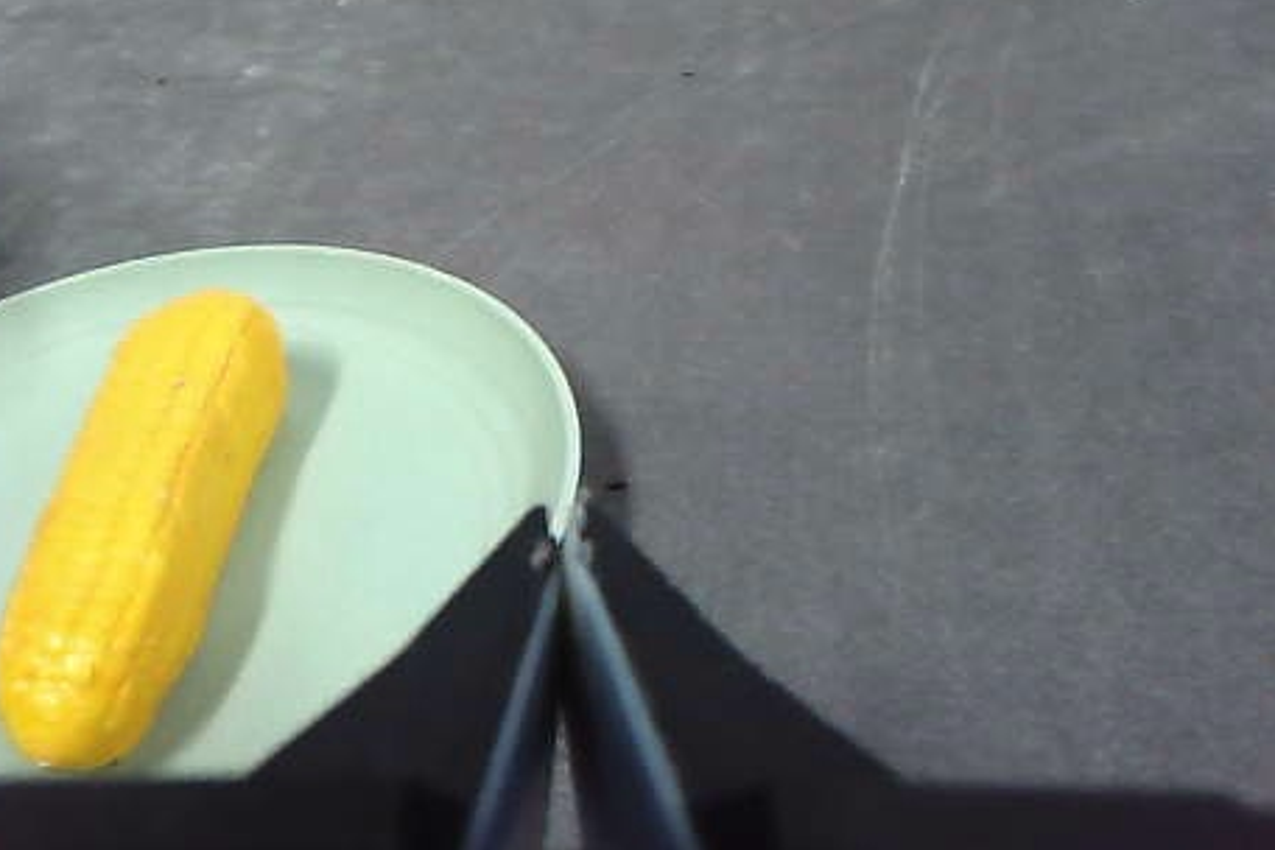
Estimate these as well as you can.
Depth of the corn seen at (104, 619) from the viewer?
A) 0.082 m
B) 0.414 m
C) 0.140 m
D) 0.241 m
D
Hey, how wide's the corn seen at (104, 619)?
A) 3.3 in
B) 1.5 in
B
